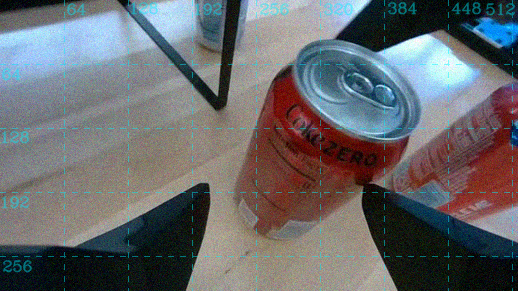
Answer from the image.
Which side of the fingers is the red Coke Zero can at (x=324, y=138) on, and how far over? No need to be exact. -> My estimate is 1 centimeter to the right.
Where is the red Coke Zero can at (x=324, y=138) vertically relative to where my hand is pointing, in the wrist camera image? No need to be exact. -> 3 centimeters up relative to the gripper axis.
